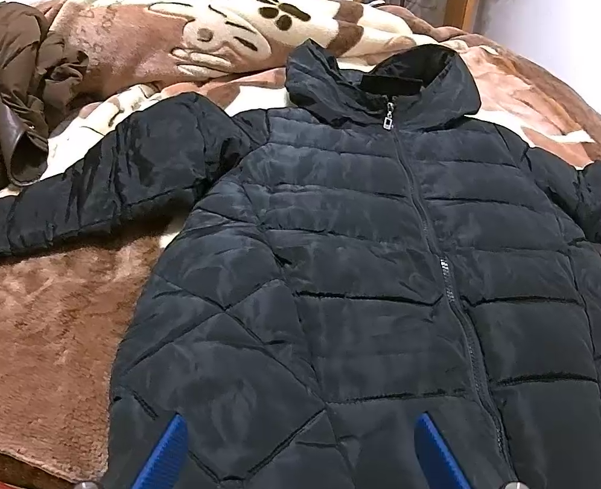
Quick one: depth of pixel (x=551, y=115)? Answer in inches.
27.2 in
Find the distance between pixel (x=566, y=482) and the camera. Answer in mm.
156 mm
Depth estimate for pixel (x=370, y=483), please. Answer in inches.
6.9 in
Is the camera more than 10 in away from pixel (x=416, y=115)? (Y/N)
Y
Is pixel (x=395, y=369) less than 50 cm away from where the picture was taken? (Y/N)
Y
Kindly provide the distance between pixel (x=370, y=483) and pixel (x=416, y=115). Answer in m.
0.486 m
